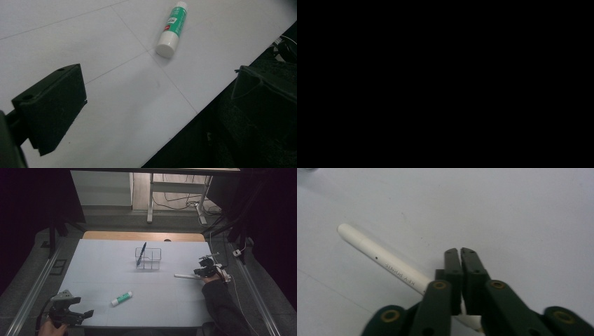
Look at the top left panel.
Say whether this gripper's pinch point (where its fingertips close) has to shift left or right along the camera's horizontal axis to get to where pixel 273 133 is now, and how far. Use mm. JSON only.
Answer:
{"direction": "right", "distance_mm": 49}

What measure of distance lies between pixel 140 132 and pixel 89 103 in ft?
0.208

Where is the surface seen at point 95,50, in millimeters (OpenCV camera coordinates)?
(-68, -42, 191)

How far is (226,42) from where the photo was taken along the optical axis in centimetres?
26.2

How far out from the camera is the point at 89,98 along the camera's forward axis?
16.6 centimetres

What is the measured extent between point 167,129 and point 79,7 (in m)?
0.202

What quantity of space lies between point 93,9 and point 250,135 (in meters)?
0.286

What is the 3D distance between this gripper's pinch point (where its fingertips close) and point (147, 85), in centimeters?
8.3

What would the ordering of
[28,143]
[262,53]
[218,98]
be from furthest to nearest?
[262,53], [218,98], [28,143]

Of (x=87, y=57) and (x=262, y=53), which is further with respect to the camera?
(x=262, y=53)

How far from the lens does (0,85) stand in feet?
0.489

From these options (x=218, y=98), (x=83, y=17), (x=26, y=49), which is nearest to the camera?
(x=26, y=49)

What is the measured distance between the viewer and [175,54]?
222 millimetres

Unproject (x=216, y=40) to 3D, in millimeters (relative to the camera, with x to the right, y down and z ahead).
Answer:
(116, -73, 257)

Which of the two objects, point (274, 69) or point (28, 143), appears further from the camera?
point (274, 69)

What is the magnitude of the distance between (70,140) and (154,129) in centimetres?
8.7

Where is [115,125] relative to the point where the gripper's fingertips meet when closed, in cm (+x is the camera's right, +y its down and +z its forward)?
(-4.0, 4.8, 5.5)

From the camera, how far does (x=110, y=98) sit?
0.566 feet

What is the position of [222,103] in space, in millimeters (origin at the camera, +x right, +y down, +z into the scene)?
(114, 30, 235)

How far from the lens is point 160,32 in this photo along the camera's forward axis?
0.231 meters

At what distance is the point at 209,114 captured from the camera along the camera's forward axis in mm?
232

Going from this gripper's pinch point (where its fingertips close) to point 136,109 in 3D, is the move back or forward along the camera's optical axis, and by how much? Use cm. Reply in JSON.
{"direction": "forward", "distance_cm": 6.8}

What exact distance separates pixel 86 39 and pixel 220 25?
0.759ft

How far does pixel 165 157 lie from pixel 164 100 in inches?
2.92

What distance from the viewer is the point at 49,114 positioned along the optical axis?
0.062 meters

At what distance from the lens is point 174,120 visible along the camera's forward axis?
182 mm

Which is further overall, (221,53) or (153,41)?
(221,53)
